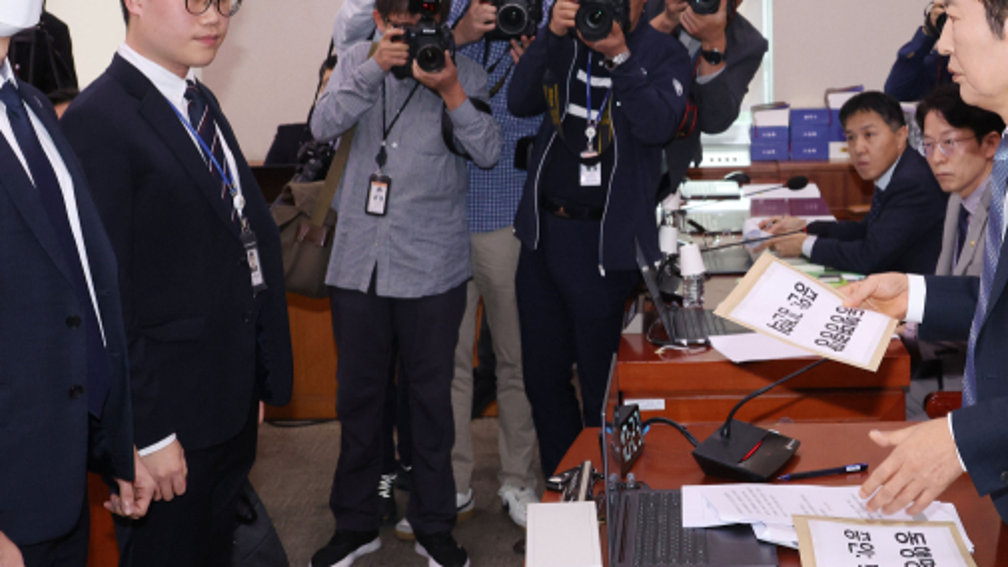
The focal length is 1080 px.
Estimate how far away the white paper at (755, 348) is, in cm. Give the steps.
Opposite edges: (708, 339), (815, 356)
Actual size parallel to the image plane ≈ 23.1 cm
Size in pixels = √((815 − 708)² + (356 − 339)²) = 108 px
Depth = focal length × actual size ÷ size in pixels = 1080 × 23.1 ÷ 108 = 231.0 cm
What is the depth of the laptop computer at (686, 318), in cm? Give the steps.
Opposite edges: (638, 251), (747, 332)
Actual size parallel to the image plane ≈ 31.0 cm
Size in pixels = √((747 − 638)² + (332 − 251)²) = 136 px
Depth = focal length × actual size ÷ size in pixels = 1080 × 31.0 ÷ 136 = 246.2 cm
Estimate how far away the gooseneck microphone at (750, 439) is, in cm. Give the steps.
Opposite edges: (709, 475), (826, 358)
Actual size parallel to the image plane ≈ 26.7 cm
Size in pixels = √((826 − 709)² + (475 − 358)²) = 165 px
Depth = focal length × actual size ÷ size in pixels = 1080 × 26.7 ÷ 165 = 174.8 cm
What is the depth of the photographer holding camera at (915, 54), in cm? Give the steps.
Opposite edges: (942, 4), (886, 92)
Actual size parallel to the image plane ≈ 40.2 cm
Size in pixels = √((942 − 886)² + (92 − 4)²) = 104 px
Depth = focal length × actual size ÷ size in pixels = 1080 × 40.2 ÷ 104 = 417.5 cm
